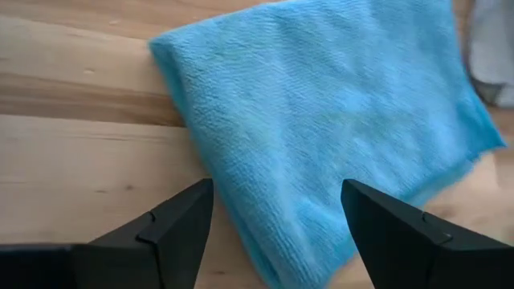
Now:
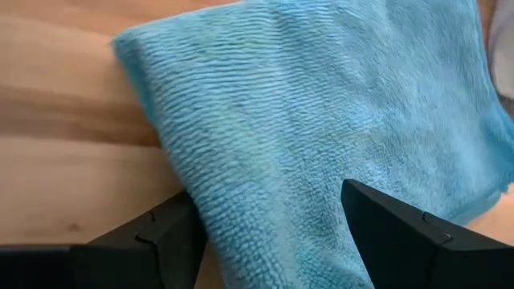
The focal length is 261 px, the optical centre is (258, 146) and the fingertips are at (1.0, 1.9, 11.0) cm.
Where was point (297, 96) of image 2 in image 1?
[294, 84]
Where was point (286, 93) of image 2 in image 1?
[285, 82]
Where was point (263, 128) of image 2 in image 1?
[266, 111]
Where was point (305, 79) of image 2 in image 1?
[301, 70]
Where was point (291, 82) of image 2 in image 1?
[289, 73]
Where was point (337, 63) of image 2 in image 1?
[327, 57]
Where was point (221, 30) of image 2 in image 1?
[233, 35]
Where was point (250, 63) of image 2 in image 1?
[256, 60]
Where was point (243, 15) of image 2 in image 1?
[251, 21]
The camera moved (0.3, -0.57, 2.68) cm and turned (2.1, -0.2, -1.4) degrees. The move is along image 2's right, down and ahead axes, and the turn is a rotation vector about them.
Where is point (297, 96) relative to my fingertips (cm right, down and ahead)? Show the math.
In image 1: (294, 84)
Lens distortion: small
Corrected for the turn = (294, 84) rotated by (-2.1, 0.2, 1.4) degrees = (296, 95)
Parallax in x = 296 - 297 = -1 px, too small to triangulate
Depth ≈ 11.1 cm
Right of the camera = (x - centre x) * depth / focal length = (297 - 258) * 11.1 / 261 = 1.7 cm
Down from the camera = (y - centre y) * depth / focal length = (96 - 146) * 11.1 / 261 = -2.1 cm
From the fingertips = (right, down, depth) - fingertips = (1.7, -2.1, 11.1) - (1.0, 1.9, 11.0) = (0.7, -4.0, 0.1) cm
Would the fingertips close on that exact spot? no
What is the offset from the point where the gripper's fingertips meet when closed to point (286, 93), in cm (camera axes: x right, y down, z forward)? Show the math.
In image 1: (285, 82)
Lens distortion: small
Corrected for the turn = (285, 82) rotated by (-2.1, 0.2, 1.4) degrees = (287, 93)
Parallax in x = 287 - 286 = 1 px, too small to triangulate
Depth ≈ 10.8 cm
Right of the camera = (x - centre x) * depth / focal length = (286 - 258) * 10.8 / 261 = 1.2 cm
Down from the camera = (y - centre y) * depth / focal length = (93 - 146) * 10.8 / 261 = -2.2 cm
From the fingertips = (right, down, depth) - fingertips = (1.2, -2.2, 10.8) - (1.0, 1.9, 11.0) = (0.2, -4.1, -0.2) cm
Would the fingertips close on that exact spot? no
